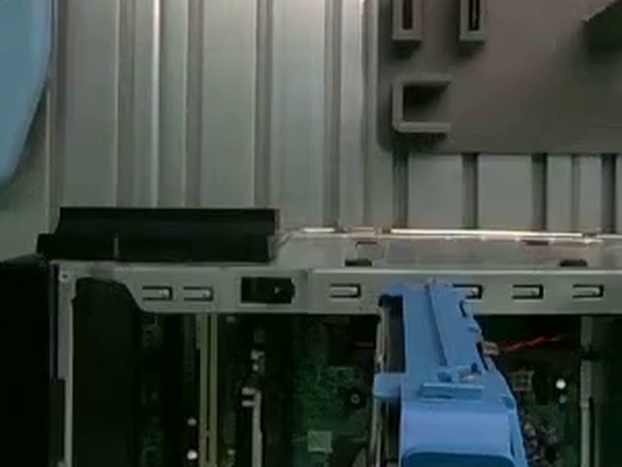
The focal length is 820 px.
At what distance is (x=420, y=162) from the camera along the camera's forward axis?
0.459 m

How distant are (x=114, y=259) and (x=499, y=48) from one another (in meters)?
0.246

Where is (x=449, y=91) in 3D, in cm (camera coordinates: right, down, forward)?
(7.8, -7.9, 44.9)

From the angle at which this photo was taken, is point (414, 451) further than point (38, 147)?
No

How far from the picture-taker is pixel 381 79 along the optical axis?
0.454 m

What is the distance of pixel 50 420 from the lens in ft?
1.042

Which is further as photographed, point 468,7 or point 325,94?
point 325,94

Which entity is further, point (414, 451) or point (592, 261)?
point (592, 261)

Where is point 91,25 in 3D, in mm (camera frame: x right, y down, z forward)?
(-125, -119, 473)

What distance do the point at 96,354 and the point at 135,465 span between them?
0.134m

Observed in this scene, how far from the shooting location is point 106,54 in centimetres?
47.3

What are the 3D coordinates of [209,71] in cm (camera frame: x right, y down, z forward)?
(-5.7, -9.3, 46.7)

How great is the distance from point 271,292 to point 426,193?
182 millimetres

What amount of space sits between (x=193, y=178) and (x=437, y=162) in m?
0.138

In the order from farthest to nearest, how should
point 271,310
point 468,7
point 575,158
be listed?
point 575,158 > point 468,7 > point 271,310

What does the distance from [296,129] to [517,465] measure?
354mm

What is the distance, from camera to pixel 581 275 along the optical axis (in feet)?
0.954

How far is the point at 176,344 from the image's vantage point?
0.466m

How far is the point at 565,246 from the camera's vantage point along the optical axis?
0.390 m

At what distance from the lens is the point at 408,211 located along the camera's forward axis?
18.18 inches

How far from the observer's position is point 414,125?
417 mm

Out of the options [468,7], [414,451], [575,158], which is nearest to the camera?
[414,451]

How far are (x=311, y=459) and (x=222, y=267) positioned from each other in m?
0.199
